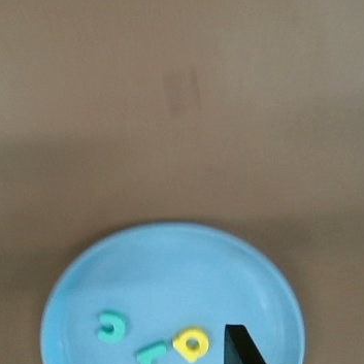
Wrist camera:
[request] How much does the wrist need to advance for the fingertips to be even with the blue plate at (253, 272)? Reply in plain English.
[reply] About 5.6 inches along the axis.
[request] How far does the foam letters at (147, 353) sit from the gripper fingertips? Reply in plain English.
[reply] Looks like 7.1 inches.
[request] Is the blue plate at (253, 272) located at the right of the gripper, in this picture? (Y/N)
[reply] Y
